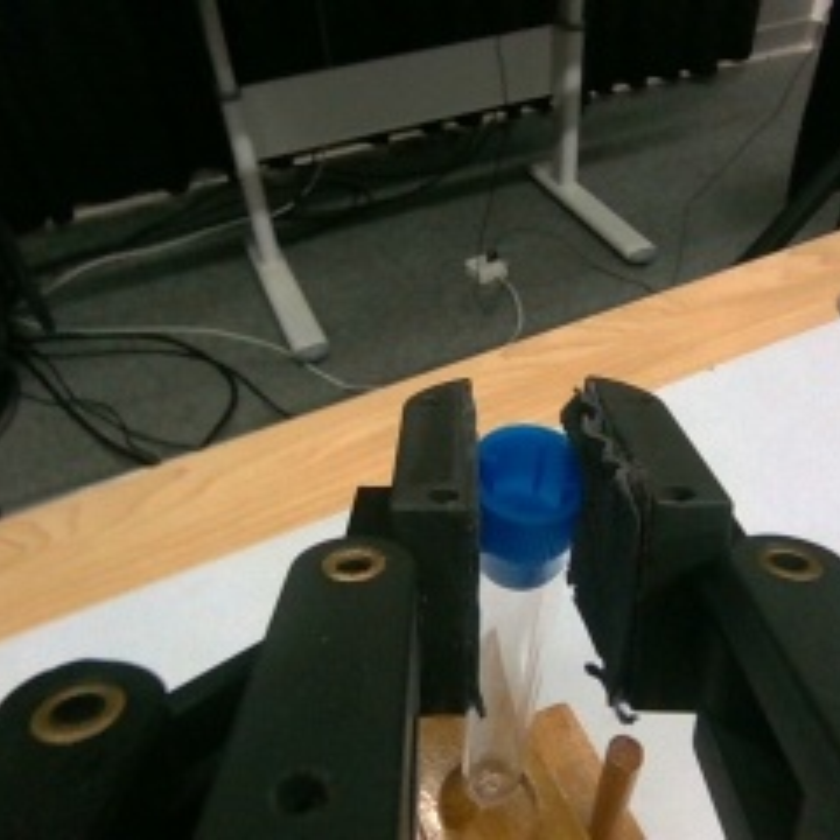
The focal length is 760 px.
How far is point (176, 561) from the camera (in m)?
0.37
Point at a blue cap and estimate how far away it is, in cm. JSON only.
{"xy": [530, 463], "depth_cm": 9.3}
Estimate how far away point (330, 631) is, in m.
0.06
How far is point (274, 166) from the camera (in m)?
1.99
